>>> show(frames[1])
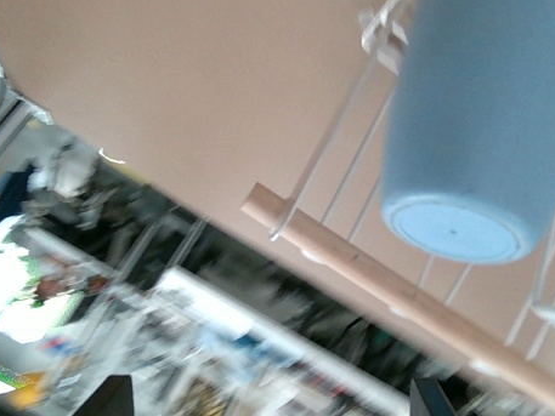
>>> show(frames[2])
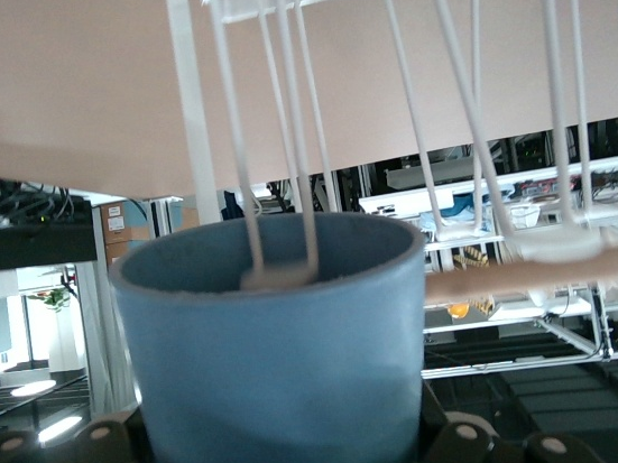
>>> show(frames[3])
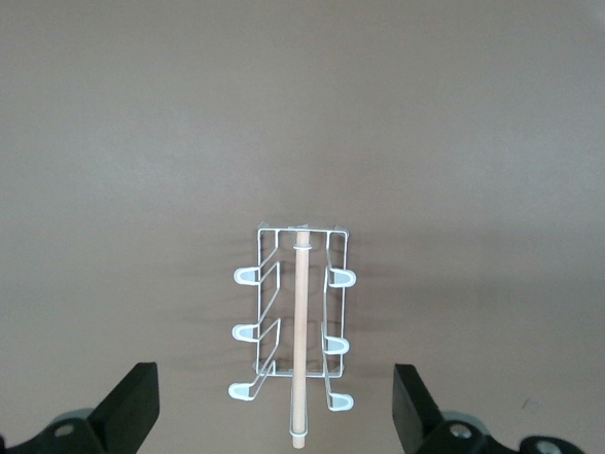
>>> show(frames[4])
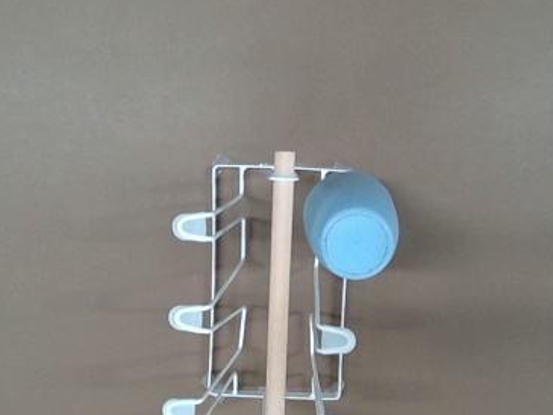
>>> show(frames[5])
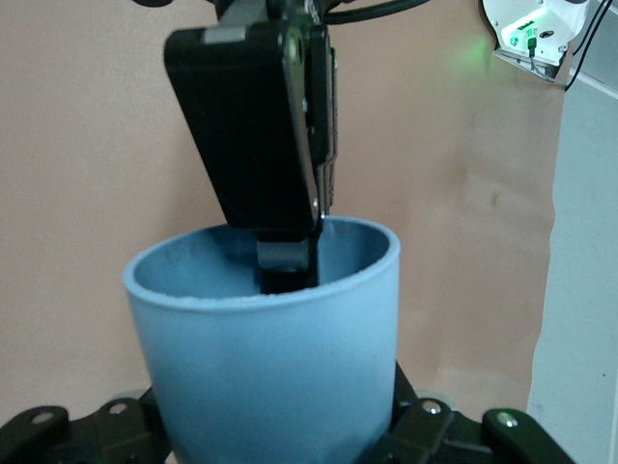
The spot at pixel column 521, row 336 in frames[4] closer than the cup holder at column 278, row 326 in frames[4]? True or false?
false
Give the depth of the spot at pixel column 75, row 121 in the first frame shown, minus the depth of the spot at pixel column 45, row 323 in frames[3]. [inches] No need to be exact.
7 in
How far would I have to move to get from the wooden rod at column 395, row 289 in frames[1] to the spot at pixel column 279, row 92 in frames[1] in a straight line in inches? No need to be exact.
11 in
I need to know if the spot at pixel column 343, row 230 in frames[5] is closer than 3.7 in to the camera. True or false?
false
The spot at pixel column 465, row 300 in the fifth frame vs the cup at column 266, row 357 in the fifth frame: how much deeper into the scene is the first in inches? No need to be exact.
22 in
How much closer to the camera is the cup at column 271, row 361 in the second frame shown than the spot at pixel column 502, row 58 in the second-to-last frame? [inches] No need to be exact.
19 in
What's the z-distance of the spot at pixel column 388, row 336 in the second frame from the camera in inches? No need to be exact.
4 in
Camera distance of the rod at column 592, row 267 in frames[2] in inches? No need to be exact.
6 in
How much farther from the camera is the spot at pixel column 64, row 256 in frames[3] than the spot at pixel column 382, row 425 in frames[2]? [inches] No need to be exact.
20 in
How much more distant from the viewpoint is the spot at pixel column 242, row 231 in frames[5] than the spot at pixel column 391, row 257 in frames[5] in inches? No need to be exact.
2 in
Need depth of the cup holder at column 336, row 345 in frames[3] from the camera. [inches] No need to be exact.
18 in
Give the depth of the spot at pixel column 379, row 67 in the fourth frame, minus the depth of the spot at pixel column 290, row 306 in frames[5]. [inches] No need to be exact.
19 in
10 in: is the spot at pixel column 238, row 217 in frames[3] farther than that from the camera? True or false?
true
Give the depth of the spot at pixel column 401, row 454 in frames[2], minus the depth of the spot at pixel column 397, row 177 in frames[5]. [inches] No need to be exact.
-20 in
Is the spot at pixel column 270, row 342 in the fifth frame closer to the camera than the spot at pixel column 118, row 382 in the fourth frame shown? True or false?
true
